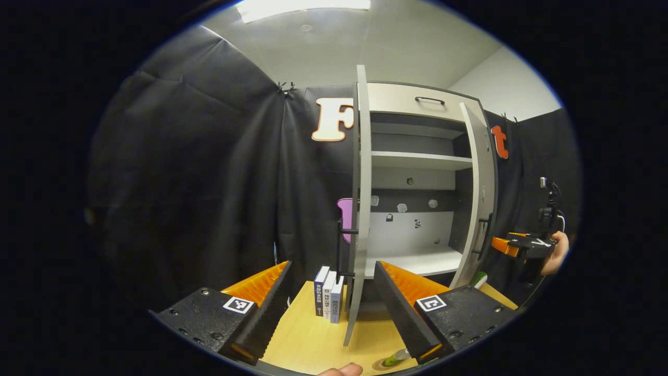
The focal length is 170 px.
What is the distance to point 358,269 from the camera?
22.3cm

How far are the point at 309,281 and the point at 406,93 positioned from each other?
1.152 metres

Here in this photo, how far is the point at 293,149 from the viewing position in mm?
866

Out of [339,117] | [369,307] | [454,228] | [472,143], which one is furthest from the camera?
[339,117]

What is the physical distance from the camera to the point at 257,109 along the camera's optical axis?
0.636 meters

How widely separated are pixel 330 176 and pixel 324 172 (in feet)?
0.121

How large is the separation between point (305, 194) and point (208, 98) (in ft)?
2.233

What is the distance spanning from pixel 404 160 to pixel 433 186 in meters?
0.281

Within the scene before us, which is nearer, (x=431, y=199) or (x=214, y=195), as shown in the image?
(x=214, y=195)

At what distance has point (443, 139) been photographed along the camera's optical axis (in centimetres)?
66.2

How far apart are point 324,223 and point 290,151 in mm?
472

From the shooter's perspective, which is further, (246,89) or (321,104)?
(321,104)

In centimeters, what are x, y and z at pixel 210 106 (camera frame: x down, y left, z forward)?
(-31.2, 40.3, 36.3)

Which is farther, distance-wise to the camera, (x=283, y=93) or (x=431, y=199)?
(x=283, y=93)

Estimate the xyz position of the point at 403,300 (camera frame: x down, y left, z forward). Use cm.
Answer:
(7.6, -4.3, 7.4)

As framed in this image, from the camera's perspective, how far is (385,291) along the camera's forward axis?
0.330ft

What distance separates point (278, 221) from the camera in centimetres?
82.7

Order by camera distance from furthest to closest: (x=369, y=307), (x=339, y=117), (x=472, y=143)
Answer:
(x=339, y=117)
(x=369, y=307)
(x=472, y=143)

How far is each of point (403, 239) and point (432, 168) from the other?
1.296 feet

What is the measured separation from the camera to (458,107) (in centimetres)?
40.8

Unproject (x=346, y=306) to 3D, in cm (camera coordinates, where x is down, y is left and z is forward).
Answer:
(48.5, -4.9, 47.2)

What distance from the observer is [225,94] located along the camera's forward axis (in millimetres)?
413

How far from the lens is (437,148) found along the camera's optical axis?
66.9 centimetres
